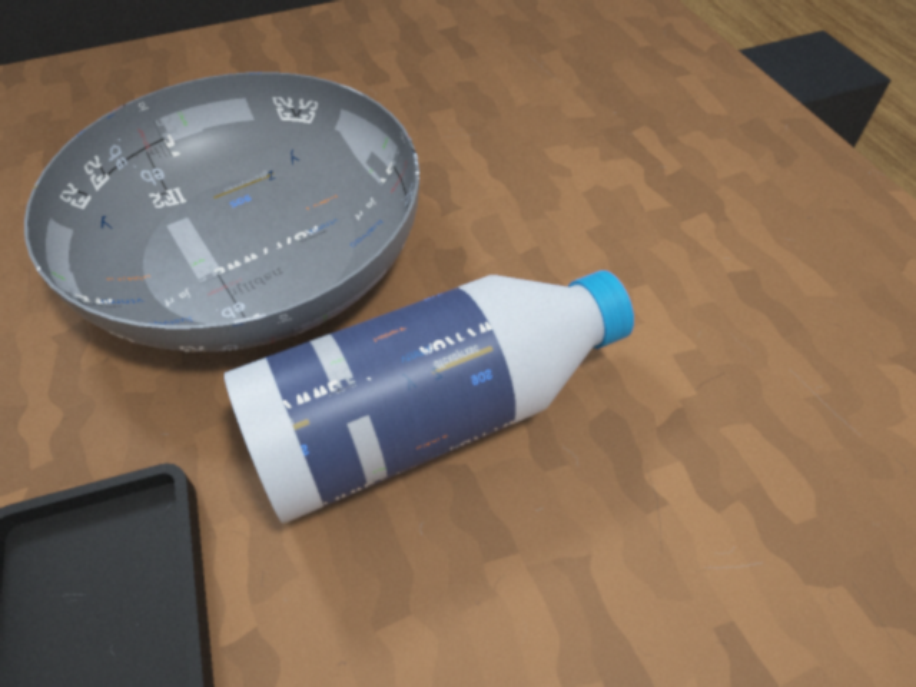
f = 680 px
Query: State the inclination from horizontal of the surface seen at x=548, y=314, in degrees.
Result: 33°.
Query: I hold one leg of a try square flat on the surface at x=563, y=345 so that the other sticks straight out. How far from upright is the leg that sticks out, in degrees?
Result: 56°.
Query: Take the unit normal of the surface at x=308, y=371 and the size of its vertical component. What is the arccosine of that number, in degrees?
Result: 5°.
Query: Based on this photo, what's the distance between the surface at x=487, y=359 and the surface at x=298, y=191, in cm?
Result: 18.5 centimetres.
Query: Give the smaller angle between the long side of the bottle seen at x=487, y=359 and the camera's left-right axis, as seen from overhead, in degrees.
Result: 26°.
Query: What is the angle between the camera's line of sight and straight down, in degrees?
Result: 37°.
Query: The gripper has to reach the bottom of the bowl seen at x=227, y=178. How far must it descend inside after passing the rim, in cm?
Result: 4.2 centimetres.
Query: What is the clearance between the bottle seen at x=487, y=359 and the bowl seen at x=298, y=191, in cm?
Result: 1.6 centimetres.
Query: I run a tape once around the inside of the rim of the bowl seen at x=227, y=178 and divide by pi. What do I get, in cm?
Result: 17.2 centimetres.
